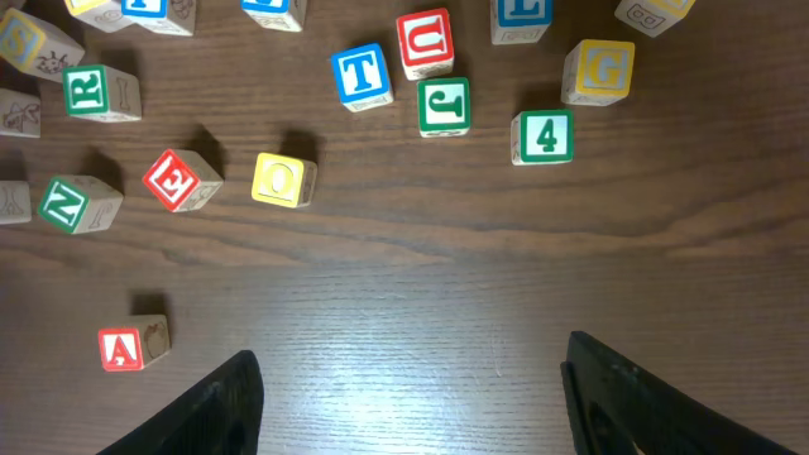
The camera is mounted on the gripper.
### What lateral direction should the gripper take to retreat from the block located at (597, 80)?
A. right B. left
B. left

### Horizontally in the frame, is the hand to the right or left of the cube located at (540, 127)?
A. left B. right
A. left

